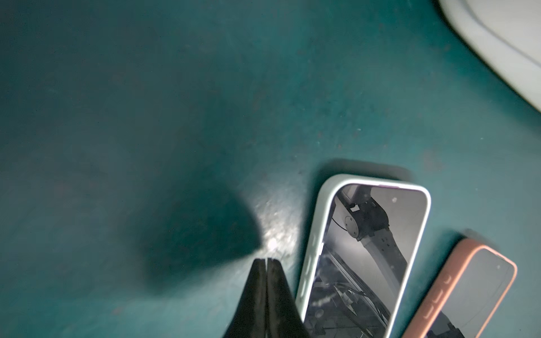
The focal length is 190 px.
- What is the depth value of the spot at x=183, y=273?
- approximately 93 millimetres
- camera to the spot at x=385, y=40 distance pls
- approximately 97 millimetres
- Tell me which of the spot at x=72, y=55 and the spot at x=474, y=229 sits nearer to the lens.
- the spot at x=72, y=55
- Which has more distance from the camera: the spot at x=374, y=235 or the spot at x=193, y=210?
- the spot at x=374, y=235
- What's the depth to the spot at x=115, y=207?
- approximately 80 millimetres
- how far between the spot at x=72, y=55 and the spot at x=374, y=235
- approximately 158 millimetres
